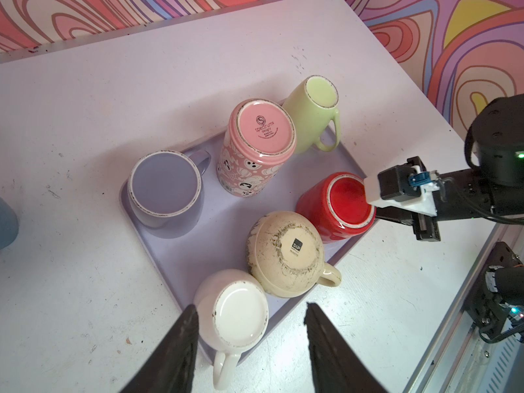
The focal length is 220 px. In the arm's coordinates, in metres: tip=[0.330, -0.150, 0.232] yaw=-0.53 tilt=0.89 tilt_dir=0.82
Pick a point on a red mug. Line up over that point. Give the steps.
Red mug: at (334, 206)
Going straight down, the gripper lands at: (217, 305)
Offset right in the image ≈ 0.148 m
Offset up in the image ≈ 0.103 m
Image right, in the arm's axes = (cos(yaw), sin(yaw)) = (cos(-0.53), sin(-0.53)) = (0.863, -0.506)
Image up, in the arm's axes = (-sin(yaw), cos(yaw)) = (0.506, 0.863)
Move = offset right × image right + offset up × image up = 0.148 × (0.863, -0.506) + 0.103 × (0.506, 0.863) = (0.180, 0.014) m
Target = tip + move = (0.330, -0.150) + (0.180, 0.014) = (0.510, -0.136) m
Distance to move = √(0.180² + 0.014²) = 0.181 m
Lined up already (within 0.02 m)? 0.181 ≥ 0.02, so no
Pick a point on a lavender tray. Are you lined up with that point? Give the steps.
Lavender tray: at (186, 258)
Going straight down, the gripper lands at: (217, 305)
Offset right in the image ≈ -0.032 m
Offset up in the image ≈ 0.050 m
Image right, in the arm's axes = (cos(yaw), sin(yaw)) = (cos(-0.53), sin(-0.53)) = (0.863, -0.506)
Image up, in the arm's axes = (-sin(yaw), cos(yaw)) = (0.506, 0.863)
Move = offset right × image right + offset up × image up = -0.032 × (0.863, -0.506) + 0.050 × (0.506, 0.863) = (-0.002, 0.059) m
Target = tip + move = (0.330, -0.150) + (-0.002, 0.059) = (0.328, -0.091) m
Distance to move = √((-0.002)² + 0.059²) = 0.059 m
Lined up (within 0.02 m)? 0.059 ≥ 0.02, so no
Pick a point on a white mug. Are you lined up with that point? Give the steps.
White mug: at (230, 298)
Going straight down, the gripper lands at: (217, 305)
Offset right in the image ≈ 0.011 m
Offset up in the image ≈ 0.005 m
Image right, in the arm's axes = (cos(yaw), sin(yaw)) = (cos(-0.53), sin(-0.53)) = (0.863, -0.506)
Image up, in the arm's axes = (-sin(yaw), cos(yaw)) = (0.506, 0.863)
Move = offset right × image right + offset up × image up = 0.011 × (0.863, -0.506) + 0.005 × (0.506, 0.863) = (0.012, -0.001) m
Target = tip + move = (0.330, -0.150) + (0.012, -0.001) = (0.342, -0.151) m
Distance to move = √(0.012² + (-0.001)²) = 0.012 m
Lined up (within 0.02 m)? 0.012 < 0.02, so yes
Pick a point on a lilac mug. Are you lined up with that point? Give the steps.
Lilac mug: at (164, 184)
Going straight down, the gripper lands at: (217, 305)
Offset right in the image ≈ -0.060 m
Offset up in the image ≈ 0.111 m
Image right, in the arm's axes = (cos(yaw), sin(yaw)) = (cos(-0.53), sin(-0.53)) = (0.863, -0.506)
Image up, in the arm's axes = (-sin(yaw), cos(yaw)) = (0.506, 0.863)
Move = offset right × image right + offset up × image up = -0.060 × (0.863, -0.506) + 0.111 × (0.506, 0.863) = (0.004, 0.126) m
Target = tip + move = (0.330, -0.150) + (0.004, 0.126) = (0.334, -0.024) m
Distance to move = √(0.004² + 0.126²) = 0.126 m
Lined up (within 0.02 m)? 0.126 ≥ 0.02, so no
